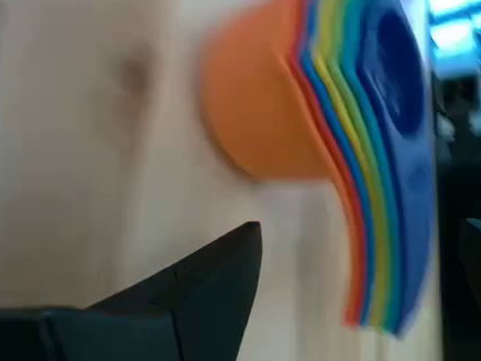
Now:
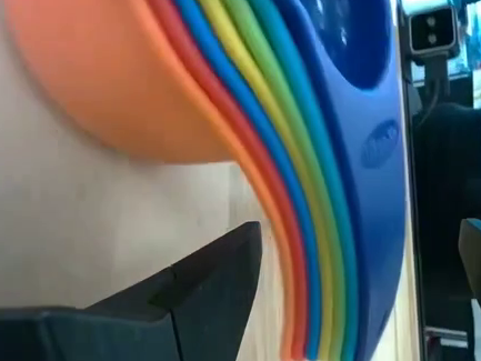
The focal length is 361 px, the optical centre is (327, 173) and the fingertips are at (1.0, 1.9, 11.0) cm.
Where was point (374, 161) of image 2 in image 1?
[415, 188]
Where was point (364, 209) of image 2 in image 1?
[407, 219]
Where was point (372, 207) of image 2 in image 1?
[413, 218]
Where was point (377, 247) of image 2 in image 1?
[414, 244]
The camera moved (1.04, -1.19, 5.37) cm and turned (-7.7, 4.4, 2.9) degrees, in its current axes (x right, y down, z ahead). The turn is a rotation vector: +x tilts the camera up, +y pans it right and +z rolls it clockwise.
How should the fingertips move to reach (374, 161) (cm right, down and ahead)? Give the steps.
Same point in image 1: (415, 188)
Lens distortion: small
With the camera's turn undone = (415, 188) rotated by (7.7, -4.4, -2.9) degrees = (386, 136)
Parallax in y = 136 - 161 = -25 px
Pixels from centre = 136 - 173 = -37 px
Depth = (focal length * move down - pixels from centre * move ahead) / parallax = (361 * (-1.19) - (-37) * 5.37) / (-25) = (-429.59 - (-198.69)) / (-25) = -230.9 / (-25) = 9.2 cm
Right of the camera = (x - centre x) * depth / focal length = (374 - 327) * 9.2 / 361 = 1.2 cm
Down from the camera = (y - centre y) * depth / focal length = (161 - 173) * 9.2 / 361 = -0.3 cm
From the fingertips = (right, down, depth) - fingertips = (1.2, -0.3, 9.2) - (1.0, 1.9, 11.0) = (0.2, -2.2, -1.8) cm
Between the fingers? no
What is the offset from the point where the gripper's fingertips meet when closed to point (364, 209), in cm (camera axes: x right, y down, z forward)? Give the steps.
Same point in image 1: (407, 219)
Lens distortion: small
With the camera's turn undone = (407, 219) rotated by (7.7, -4.4, -2.9) degrees = (379, 167)
Parallax in y = 167 - 209 = -42 px
Pixels from centre = 167 - 173 = -6 px
Depth = (focal length * move down - pixels from centre * move ahead) / parallax = (361 * (-1.19) - (-6) * 5.37) / (-42) = (-429.59 - (-32.22)) / (-42) = -397.37 / (-42) = 9.5 cm
Right of the camera = (x - centre x) * depth / focal length = (364 - 327) * 9.5 / 361 = 1.0 cm
Down from the camera = (y - centre y) * depth / focal length = (209 - 173) * 9.5 / 361 = 0.9 cm
From the fingertips = (right, down, depth) - fingertips = (1.0, 0.9, 9.5) - (1.0, 1.9, 11.0) = (0.0, -1.0, -1.5) cm
Between the fingers? maybe
